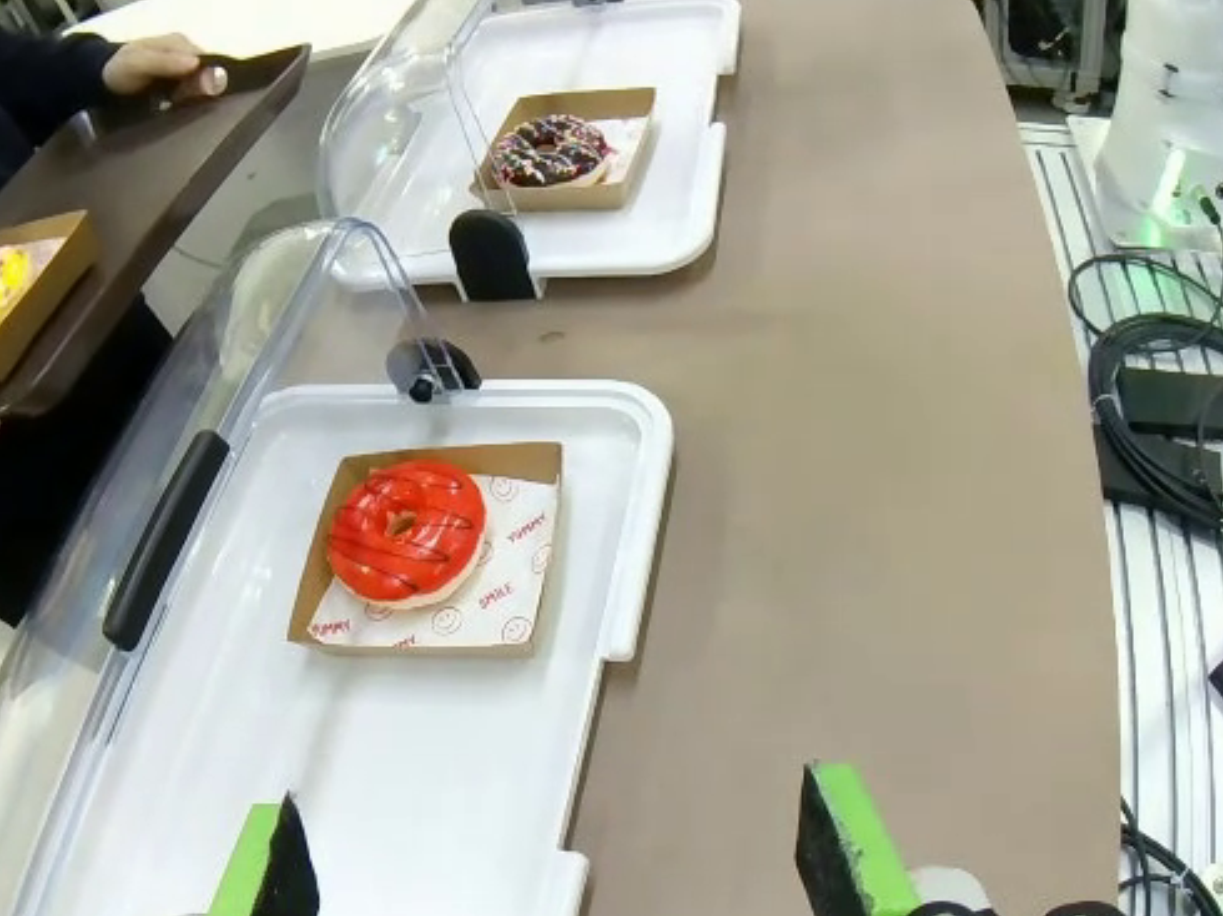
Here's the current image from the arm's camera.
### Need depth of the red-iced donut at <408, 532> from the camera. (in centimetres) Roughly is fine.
50 centimetres

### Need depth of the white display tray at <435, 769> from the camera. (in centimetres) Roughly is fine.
45 centimetres

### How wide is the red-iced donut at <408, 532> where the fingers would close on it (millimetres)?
87 millimetres

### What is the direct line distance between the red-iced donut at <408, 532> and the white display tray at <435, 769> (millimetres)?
132 millimetres

